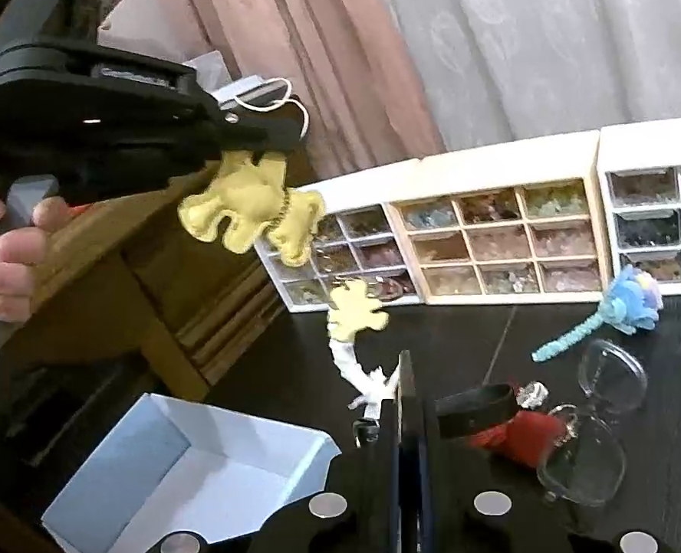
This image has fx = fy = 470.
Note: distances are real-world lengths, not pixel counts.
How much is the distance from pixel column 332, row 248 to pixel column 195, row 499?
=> 10.8 in
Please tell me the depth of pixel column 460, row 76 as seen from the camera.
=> 33.0 in
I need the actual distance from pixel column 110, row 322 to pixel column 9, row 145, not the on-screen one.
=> 16.6 in
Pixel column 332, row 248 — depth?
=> 19.0 in
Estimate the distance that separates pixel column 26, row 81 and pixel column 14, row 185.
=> 2.0 in
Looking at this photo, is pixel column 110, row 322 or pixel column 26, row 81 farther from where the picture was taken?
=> pixel column 110, row 322
